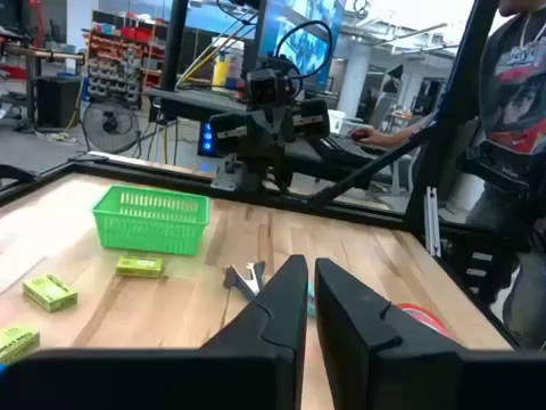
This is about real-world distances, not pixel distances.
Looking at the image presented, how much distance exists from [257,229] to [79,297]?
0.910 feet

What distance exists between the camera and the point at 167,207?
55.5cm

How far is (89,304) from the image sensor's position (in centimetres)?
37.1

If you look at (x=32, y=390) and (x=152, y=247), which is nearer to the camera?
(x=32, y=390)

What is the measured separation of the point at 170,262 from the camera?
18.11 inches

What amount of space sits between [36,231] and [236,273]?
26.7 cm

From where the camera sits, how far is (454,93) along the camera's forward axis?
70.0 centimetres

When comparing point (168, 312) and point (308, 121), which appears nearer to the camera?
point (168, 312)

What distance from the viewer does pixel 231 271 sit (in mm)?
439

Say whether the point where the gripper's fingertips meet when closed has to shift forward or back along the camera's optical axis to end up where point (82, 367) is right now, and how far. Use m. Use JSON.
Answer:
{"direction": "back", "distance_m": 0.074}

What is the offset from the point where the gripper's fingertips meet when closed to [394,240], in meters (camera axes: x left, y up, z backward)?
(-0.203, -0.043, -0.540)

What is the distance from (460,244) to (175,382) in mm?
868

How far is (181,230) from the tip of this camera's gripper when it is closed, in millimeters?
378

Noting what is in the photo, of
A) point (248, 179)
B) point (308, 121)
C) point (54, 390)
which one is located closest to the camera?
point (54, 390)

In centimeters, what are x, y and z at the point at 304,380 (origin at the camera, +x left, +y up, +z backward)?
(-2.8, -15.6, -32.5)

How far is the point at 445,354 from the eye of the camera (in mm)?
38

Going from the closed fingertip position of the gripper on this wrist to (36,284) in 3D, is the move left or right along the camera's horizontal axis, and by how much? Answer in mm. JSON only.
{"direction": "left", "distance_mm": 251}

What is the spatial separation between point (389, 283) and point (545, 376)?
1.660 feet

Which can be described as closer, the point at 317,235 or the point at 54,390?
the point at 54,390

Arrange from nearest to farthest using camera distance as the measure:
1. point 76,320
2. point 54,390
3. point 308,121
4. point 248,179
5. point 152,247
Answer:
point 54,390, point 76,320, point 152,247, point 308,121, point 248,179

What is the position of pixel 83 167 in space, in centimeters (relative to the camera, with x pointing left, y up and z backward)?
(35.7, 7.0, -69.5)

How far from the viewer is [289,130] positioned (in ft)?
1.805

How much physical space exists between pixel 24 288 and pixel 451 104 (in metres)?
0.741

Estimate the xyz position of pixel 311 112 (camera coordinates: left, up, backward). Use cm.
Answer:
(-5.9, 14.3, -57.1)

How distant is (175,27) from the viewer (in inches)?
45.09

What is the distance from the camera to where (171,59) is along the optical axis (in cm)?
117.2

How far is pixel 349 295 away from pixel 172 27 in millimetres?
1251
